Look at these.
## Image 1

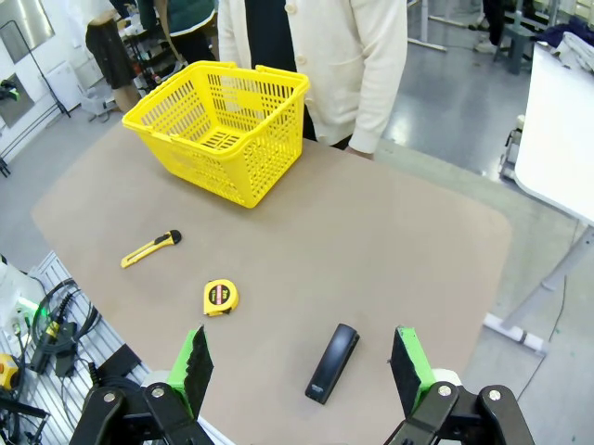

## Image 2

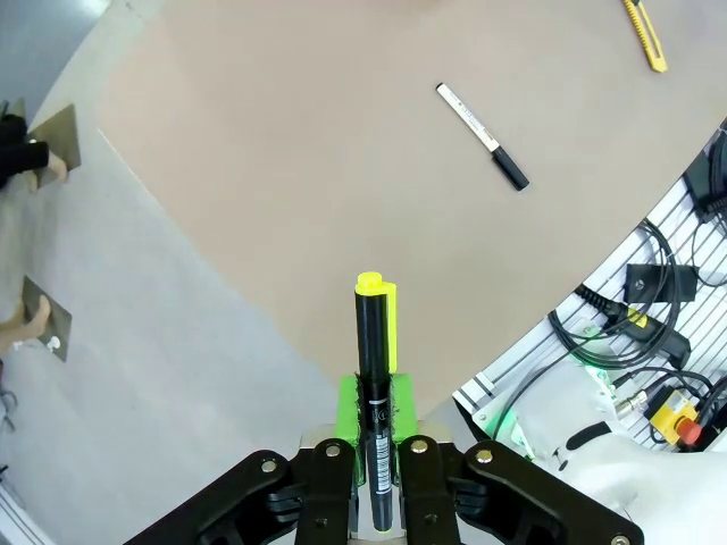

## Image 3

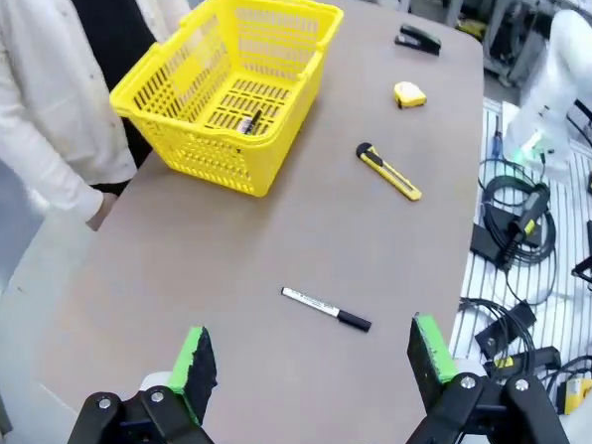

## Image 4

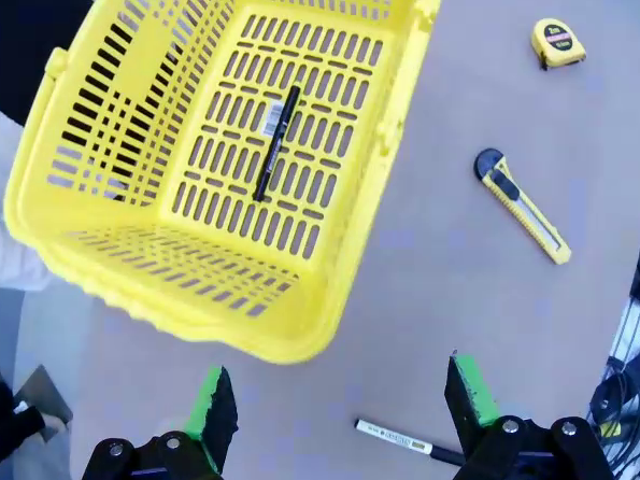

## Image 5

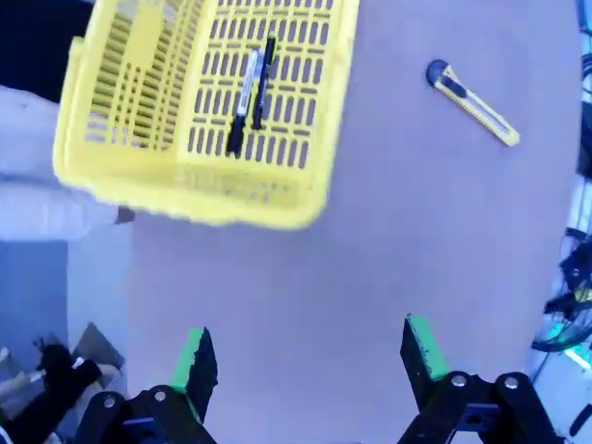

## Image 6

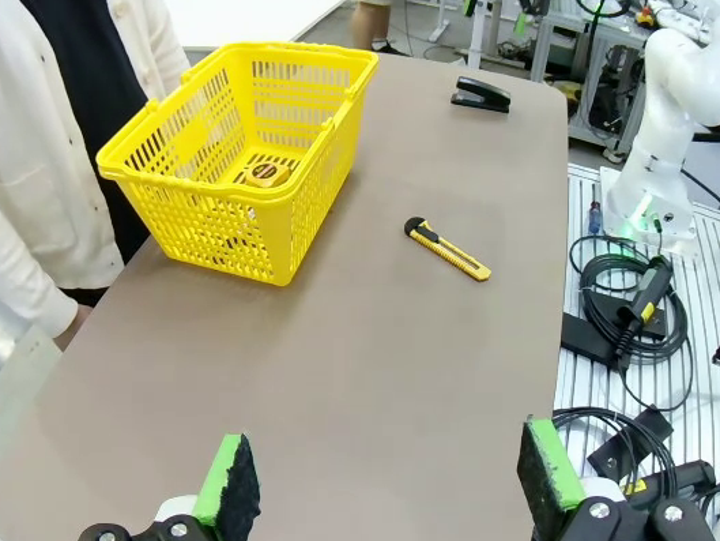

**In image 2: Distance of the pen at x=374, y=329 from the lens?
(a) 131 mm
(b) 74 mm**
a

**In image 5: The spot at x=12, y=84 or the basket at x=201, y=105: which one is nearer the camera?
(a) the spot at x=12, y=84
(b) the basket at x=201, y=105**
a

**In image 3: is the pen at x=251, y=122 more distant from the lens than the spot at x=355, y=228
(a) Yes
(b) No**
a

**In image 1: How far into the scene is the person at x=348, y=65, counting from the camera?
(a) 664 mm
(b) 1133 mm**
a

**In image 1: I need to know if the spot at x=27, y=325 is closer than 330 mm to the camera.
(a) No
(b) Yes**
a

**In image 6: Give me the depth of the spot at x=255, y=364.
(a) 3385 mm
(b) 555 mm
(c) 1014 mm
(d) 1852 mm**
b

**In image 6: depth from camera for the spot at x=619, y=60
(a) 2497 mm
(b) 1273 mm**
a

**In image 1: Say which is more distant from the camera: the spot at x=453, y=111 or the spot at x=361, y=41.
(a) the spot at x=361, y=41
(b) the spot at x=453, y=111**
b

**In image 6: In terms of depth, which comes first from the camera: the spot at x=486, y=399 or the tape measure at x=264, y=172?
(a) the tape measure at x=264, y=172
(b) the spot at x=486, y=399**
b

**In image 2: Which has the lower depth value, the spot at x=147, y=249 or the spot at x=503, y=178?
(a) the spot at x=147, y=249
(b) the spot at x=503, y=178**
b

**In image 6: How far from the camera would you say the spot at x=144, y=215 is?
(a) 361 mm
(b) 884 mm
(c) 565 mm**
c

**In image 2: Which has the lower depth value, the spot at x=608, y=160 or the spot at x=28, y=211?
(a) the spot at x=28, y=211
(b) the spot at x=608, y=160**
b

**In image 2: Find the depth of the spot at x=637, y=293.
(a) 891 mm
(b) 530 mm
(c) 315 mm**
b

